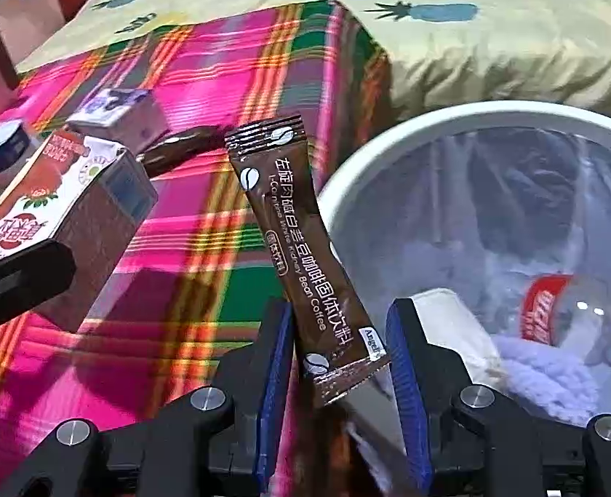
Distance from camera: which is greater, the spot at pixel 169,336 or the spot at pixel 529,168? spot at pixel 529,168
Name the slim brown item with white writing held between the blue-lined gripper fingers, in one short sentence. It is a sachet of instant coffee drink.
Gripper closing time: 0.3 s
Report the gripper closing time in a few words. 0.3 s
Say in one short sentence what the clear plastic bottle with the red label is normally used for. It is normally used to hold a drink.
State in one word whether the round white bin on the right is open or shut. Open
